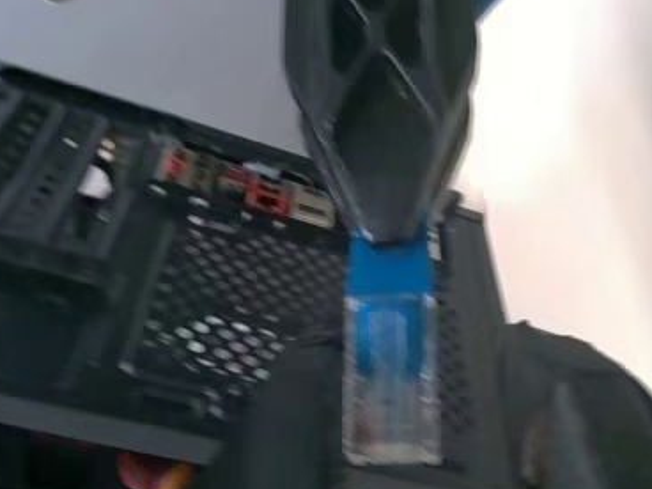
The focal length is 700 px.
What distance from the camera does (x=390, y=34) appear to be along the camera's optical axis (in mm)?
89

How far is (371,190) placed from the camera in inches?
3.56

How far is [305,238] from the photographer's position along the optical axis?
33.5 cm

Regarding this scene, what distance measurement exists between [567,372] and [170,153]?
11.76 inches

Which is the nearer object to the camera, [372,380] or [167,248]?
[372,380]

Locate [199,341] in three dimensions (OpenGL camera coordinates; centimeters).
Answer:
(-4.8, -3.7, -26.9)

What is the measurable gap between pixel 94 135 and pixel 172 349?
135mm

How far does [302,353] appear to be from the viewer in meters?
0.088

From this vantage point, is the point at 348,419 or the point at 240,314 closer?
the point at 348,419

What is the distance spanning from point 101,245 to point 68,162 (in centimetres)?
5.6

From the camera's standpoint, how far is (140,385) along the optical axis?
0.244 metres

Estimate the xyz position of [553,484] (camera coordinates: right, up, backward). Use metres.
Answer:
(0.025, -0.026, -0.073)

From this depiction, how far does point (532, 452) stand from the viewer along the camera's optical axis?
0.079 meters

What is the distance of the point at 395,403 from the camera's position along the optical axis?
0.273 ft

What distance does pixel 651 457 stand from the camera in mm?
64

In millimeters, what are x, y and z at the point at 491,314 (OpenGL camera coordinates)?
(79, -33, -329)

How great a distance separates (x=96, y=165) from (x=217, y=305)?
0.313 ft

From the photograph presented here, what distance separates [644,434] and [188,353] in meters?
0.214

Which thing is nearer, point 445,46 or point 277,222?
point 445,46

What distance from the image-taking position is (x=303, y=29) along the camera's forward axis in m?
0.091
